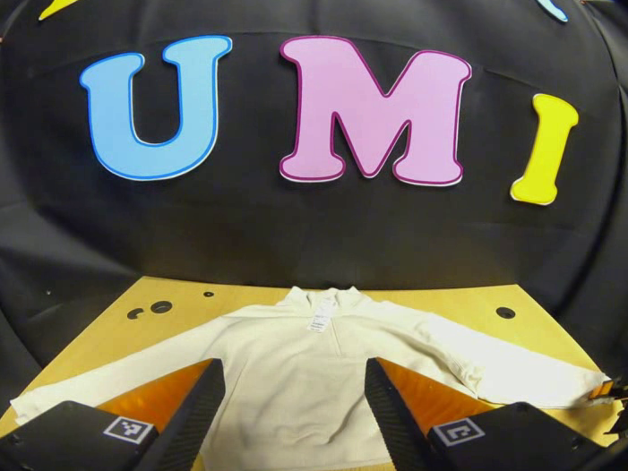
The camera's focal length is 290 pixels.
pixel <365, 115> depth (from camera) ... 18.0 inches.
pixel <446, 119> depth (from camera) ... 17.9 inches.
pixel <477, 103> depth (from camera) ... 17.1 inches.
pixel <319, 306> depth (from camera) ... 25.4 inches.
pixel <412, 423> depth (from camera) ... 3.2 inches.
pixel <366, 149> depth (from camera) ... 19.2 inches.
